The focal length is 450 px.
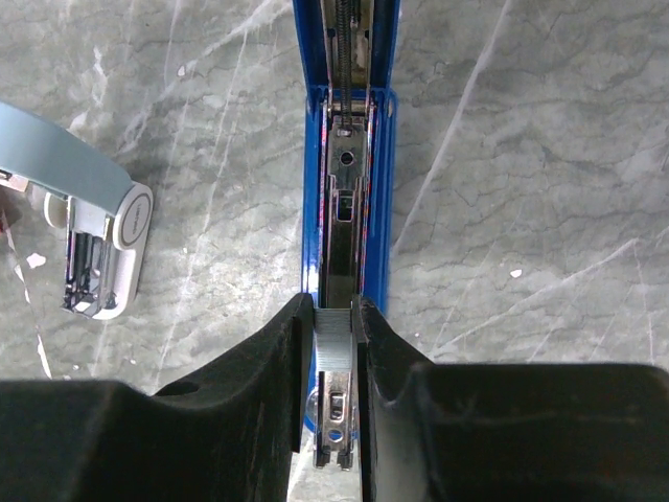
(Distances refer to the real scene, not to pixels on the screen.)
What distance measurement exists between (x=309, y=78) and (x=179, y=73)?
62 mm

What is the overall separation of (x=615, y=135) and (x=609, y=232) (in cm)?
3.7

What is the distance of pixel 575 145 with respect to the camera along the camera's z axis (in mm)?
161

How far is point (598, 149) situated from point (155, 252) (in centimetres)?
17.8

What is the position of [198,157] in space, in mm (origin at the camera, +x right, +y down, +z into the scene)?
(-52, -36, 176)

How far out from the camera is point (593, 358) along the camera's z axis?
19.0cm

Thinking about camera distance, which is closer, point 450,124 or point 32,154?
point 32,154

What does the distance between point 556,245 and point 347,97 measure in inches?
4.02

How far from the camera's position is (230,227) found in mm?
184

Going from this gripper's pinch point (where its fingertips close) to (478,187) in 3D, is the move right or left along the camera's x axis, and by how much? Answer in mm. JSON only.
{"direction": "right", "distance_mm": 55}

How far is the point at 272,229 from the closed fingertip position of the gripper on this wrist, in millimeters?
49

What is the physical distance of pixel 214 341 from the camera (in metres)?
0.204

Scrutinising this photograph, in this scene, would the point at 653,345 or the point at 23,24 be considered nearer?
the point at 23,24

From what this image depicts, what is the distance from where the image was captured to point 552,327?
18.7 centimetres

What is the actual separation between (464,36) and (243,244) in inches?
4.46

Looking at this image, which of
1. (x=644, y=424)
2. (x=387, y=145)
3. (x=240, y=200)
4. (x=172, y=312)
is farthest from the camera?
(x=172, y=312)

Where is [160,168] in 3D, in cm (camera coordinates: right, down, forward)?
(-6.8, -3.2, 17.9)

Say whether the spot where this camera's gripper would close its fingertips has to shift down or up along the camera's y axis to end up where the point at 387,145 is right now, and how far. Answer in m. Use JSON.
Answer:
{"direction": "up", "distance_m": 0.052}

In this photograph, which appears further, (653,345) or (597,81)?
(653,345)

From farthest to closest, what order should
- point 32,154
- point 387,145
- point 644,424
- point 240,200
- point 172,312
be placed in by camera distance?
point 172,312
point 240,200
point 387,145
point 32,154
point 644,424

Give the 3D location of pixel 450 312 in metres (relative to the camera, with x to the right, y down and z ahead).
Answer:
(0.048, 0.026, 0.188)

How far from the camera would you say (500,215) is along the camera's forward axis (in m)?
0.172

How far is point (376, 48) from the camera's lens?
0.121 meters

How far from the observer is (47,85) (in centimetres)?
17.1

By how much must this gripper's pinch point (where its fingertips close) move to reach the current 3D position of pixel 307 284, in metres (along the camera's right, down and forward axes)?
(-0.009, -0.005, 0.019)

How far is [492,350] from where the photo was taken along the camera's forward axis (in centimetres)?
19.3

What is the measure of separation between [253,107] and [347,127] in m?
0.046
